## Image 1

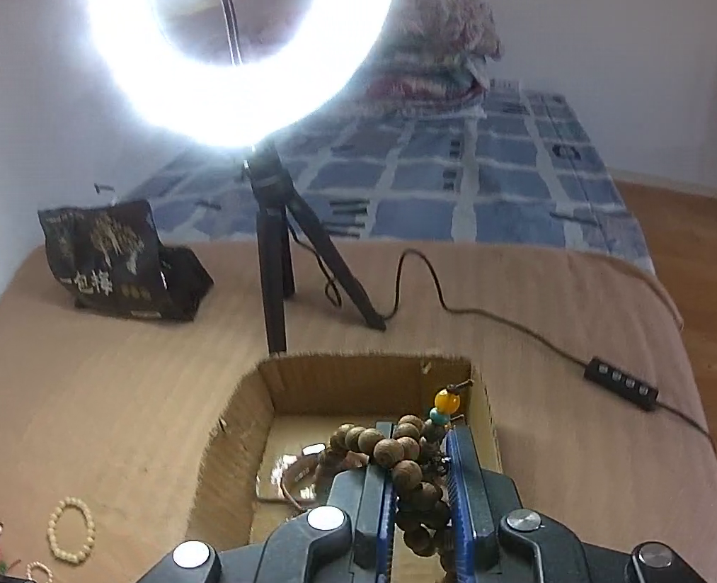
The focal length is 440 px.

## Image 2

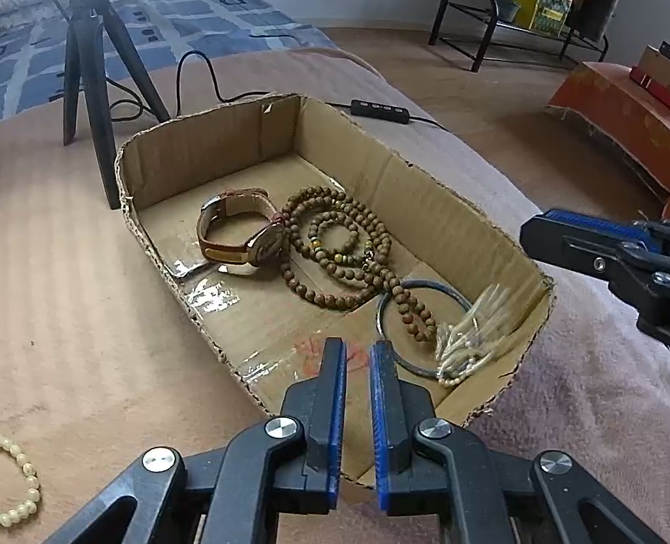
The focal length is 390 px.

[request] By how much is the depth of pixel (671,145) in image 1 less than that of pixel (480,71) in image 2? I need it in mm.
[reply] 336
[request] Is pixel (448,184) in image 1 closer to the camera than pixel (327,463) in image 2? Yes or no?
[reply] No
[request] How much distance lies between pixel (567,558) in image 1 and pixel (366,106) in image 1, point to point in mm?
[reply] 1090
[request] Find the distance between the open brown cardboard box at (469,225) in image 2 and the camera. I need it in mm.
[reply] 246
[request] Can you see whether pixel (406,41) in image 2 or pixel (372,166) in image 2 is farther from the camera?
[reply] pixel (406,41) in image 2
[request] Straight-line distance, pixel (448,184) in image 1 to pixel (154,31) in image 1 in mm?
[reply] 526
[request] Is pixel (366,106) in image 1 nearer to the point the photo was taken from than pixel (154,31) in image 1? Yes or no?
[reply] No
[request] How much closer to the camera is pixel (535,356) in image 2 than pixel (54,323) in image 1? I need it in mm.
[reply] 246
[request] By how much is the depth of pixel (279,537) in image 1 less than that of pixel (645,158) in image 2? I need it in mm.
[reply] 1011
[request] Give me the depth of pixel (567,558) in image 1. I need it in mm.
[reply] 58
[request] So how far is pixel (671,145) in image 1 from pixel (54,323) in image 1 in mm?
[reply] 1806
